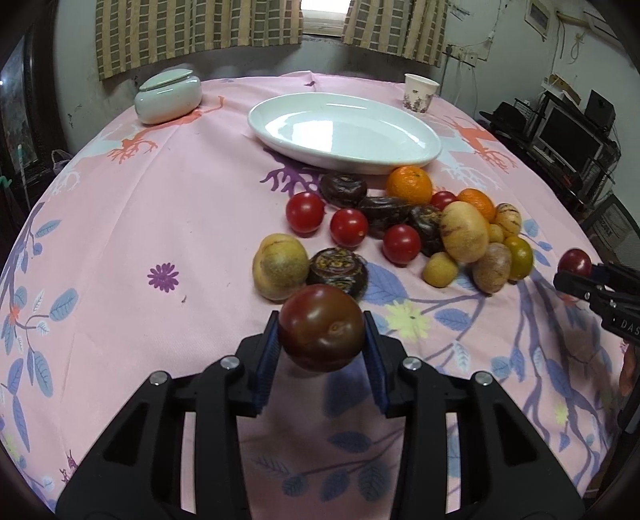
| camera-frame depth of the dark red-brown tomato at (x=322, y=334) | 92 millimeters |
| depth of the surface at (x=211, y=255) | 171 millimeters |
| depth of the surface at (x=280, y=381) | 120 millimeters |
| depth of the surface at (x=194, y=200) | 206 millimeters |
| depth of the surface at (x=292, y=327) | 95 millimeters |
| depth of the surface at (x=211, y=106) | 378 millimeters |
